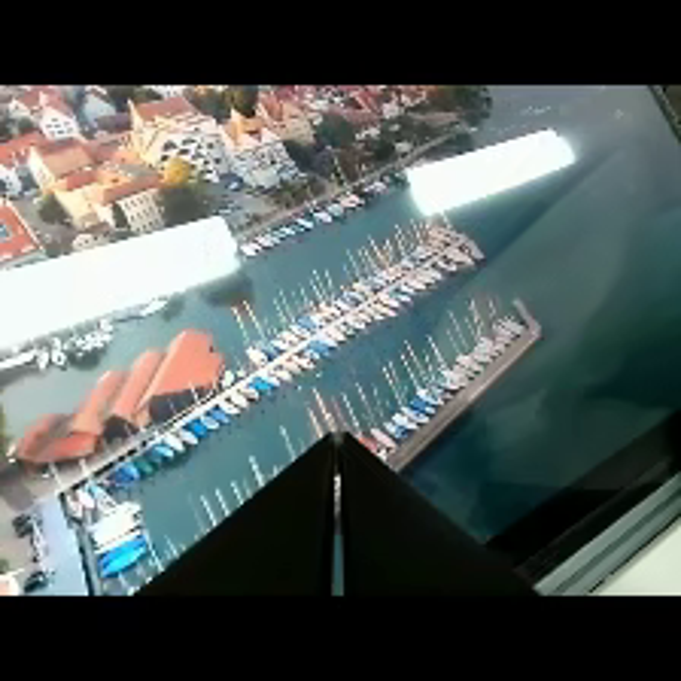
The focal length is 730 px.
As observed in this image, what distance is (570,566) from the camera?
2.376 ft

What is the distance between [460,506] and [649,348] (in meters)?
0.342

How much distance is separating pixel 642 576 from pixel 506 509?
0.598 feet

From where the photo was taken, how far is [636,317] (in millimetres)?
852

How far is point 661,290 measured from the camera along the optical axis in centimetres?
88.1

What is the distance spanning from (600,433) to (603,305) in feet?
0.481

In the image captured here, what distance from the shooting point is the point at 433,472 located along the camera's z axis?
0.677 meters

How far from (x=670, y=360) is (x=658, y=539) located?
216mm

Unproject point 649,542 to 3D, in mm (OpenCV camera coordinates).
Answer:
(355, 204, 782)

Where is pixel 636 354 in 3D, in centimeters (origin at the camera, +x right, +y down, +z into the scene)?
(36.9, 0.2, 84.3)

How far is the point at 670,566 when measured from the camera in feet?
2.550

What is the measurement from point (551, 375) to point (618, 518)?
16.7cm

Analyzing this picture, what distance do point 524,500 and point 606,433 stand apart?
144 mm

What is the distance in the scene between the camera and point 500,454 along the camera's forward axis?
718 millimetres

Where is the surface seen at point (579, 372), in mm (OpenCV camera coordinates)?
(284, 22, 792)

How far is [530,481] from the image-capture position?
0.728 meters

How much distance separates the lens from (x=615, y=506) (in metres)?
0.772

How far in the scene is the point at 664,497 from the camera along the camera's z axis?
2.650ft
